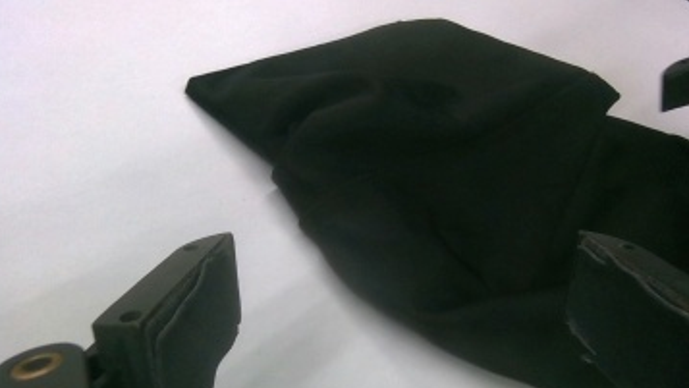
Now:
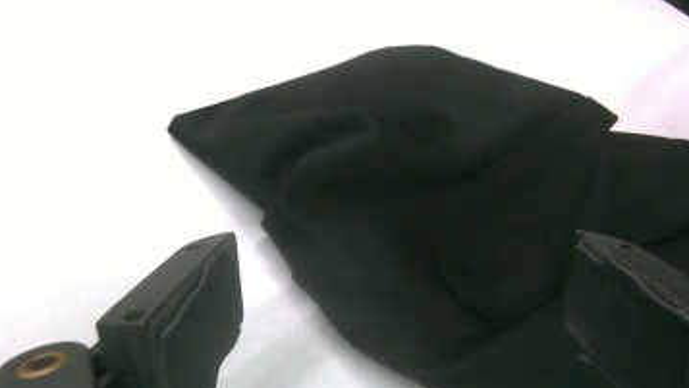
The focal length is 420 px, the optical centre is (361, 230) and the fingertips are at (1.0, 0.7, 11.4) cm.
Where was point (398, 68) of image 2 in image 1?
[407, 38]
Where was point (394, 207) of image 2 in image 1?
[397, 164]
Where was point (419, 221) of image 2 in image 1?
[421, 178]
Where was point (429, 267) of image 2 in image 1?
[429, 221]
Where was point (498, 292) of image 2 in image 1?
[495, 249]
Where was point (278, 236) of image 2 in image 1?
[286, 188]
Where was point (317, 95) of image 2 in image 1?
[328, 61]
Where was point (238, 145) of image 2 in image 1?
[249, 105]
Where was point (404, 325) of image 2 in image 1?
[404, 273]
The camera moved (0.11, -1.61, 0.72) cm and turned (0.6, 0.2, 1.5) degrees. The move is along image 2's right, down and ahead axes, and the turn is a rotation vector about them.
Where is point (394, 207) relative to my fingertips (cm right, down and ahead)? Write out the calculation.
In image 1: (397, 164)
Lens distortion: small
Without the rotation = (397, 164) rotated by (-0.6, -0.2, -1.5) degrees = (394, 168)
Disparity in y = 168 - 207 = -39 px
Pixels from centre = 168 - 230 = -62 px
Depth = (focal length · move down - pixels from centre · move ahead) / disparity = (420 · (-1.61) - (-62) · 0.72) / (-39) = (-676.2 - (-44.64)) / (-39) = -631.56 / (-39) = 16.2 cm
Right of the camera = (x - centre x) · depth / focal length = (394 - 361) · 16.2 / 420 = 1.3 cm
Down from the camera = (y - centre y) · depth / focal length = (207 - 230) · 16.2 / 420 = -0.9 cm
Offset = (right, down, depth) - fingertips = (1.3, -0.9, 16.2) - (1.0, 0.7, 11.4) = (0.3, -1.6, 4.8) cm
Between the fingers? no
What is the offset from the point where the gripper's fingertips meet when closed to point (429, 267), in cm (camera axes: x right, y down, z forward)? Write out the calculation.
In image 1: (429, 221)
Lens distortion: small
Without the rotation = (429, 221) rotated by (-0.6, -0.2, -1.5) degrees = (427, 224)
Disparity in y = 224 - 267 = -43 px
Pixels from centre = 224 - 230 = -6 px
Depth = (focal length · move down - pixels from centre · move ahead) / disparity = (420 · (-1.61) - (-6) · 0.72) / (-43) = (-676.2 - (-4.32)) / (-43) = -671.88 / (-43) = 15.6 cm
Right of the camera = (x - centre x) · depth / focal length = (429 - 361) · 15.6 / 420 = 2.5 cm
Down from the camera = (y - centre y) · depth / focal length = (267 - 230) · 15.6 / 420 = 1.4 cm
Offset = (right, down, depth) - fingertips = (2.5, 1.4, 15.6) - (1.0, 0.7, 11.4) = (1.5, 0.7, 4.2) cm
Between the fingers? no
